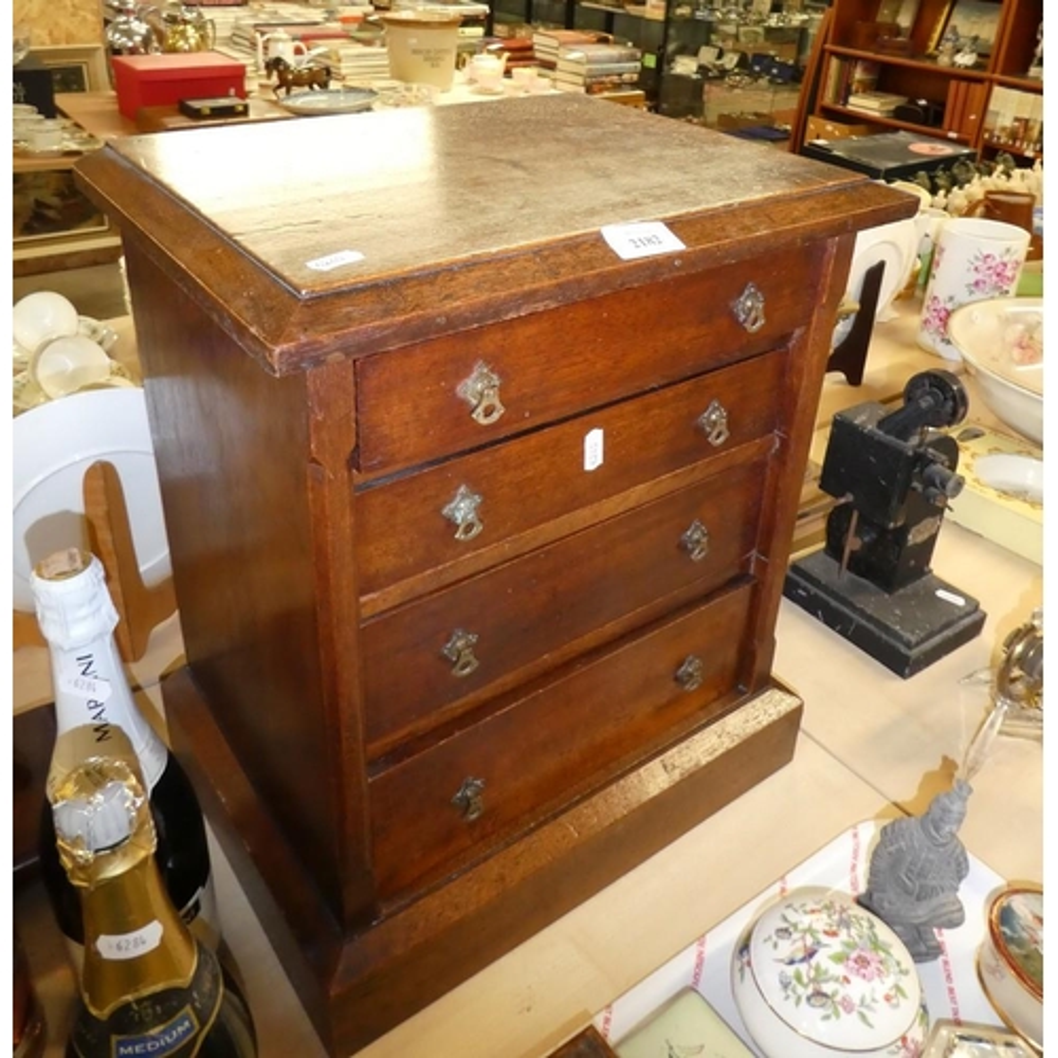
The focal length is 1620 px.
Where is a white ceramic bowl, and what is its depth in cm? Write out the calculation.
Location: (1016, 959)
Edge pixels: (1012, 885), (1035, 1048)
Span in pixels = sqrt((1035 - 1012)^2 + (1048 - 885)^2) = 165 px
Physical span: about 9.8 cm
Distance = focal length * physical span / span in pixels = 1620 * 9.8 / 165 = 96.2 cm
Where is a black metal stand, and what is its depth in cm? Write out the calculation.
Location: (885, 614)
Edge pixels: (786, 582), (972, 637)
Span in pixels = sqrt((972 - 786)^2 + (637 - 582)^2) = 194 px
Physical span: about 15.3 cm
Distance = focal length * physical span / span in pixels = 1620 * 15.3 / 194 = 127.8 cm
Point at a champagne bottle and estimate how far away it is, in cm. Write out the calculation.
Location: (108, 709)
Edge pixels: (58, 553), (206, 942)
Span in pixels = sqrt((206 - 58)^2 + (942 - 553)^2) = 416 px
Physical span: about 23.6 cm
Distance = focal length * physical span / span in pixels = 1620 * 23.6 / 416 = 91.9 cm
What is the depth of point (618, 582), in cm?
105.3
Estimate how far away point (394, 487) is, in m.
0.91
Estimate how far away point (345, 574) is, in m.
0.90
